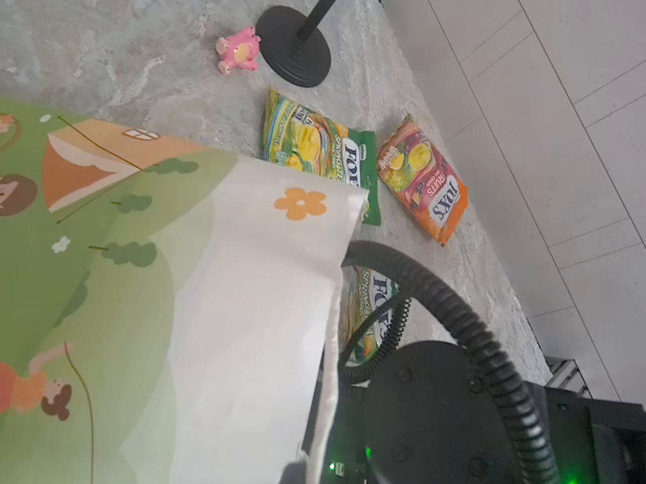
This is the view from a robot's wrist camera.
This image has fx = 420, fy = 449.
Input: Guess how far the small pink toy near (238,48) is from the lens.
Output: Estimated at 49.9 cm.
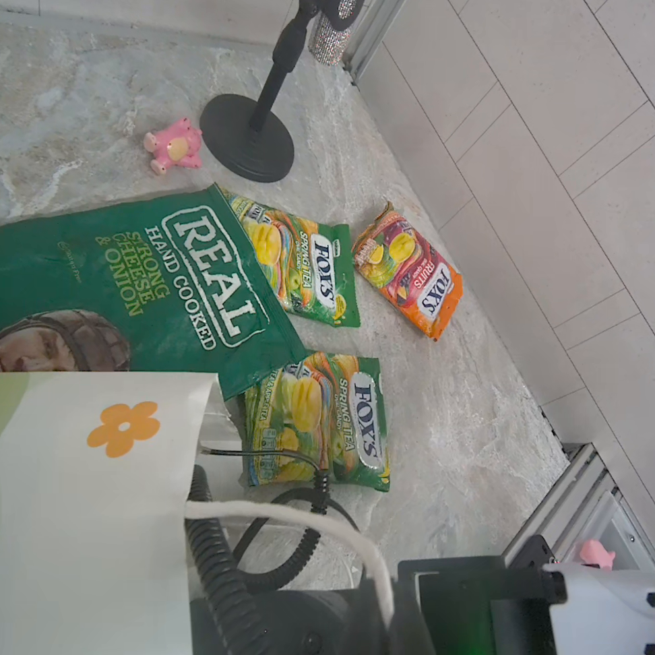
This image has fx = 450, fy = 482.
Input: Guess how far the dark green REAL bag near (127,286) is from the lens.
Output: Estimated at 39.6 cm.
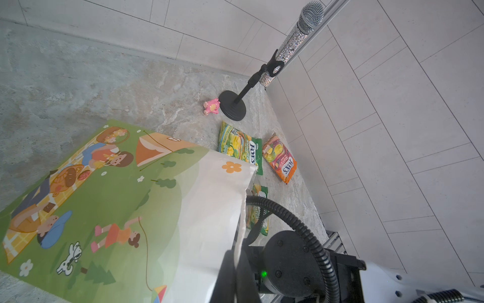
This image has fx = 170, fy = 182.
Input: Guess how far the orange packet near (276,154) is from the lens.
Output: Estimated at 61.7 cm.
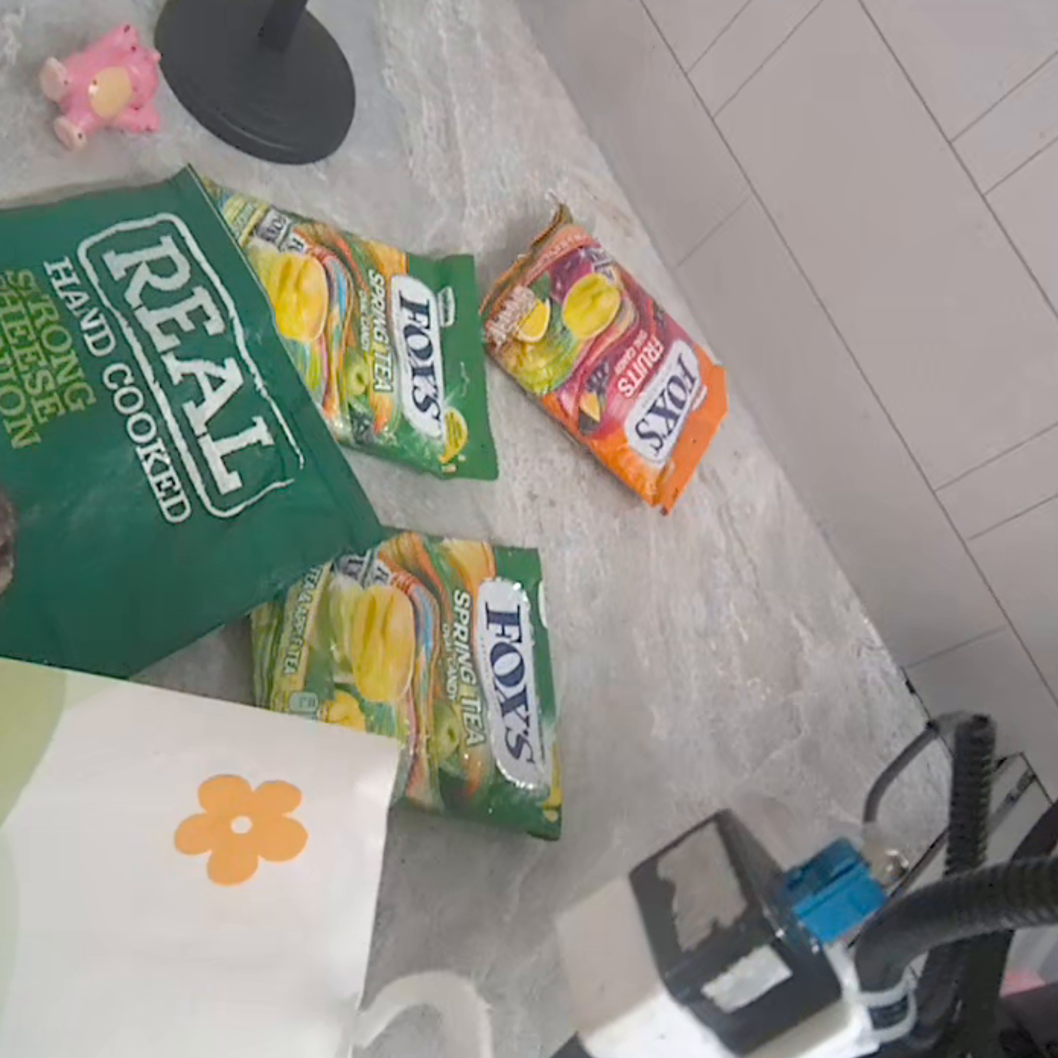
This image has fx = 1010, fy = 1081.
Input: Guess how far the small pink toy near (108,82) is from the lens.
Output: Estimated at 49.3 cm.
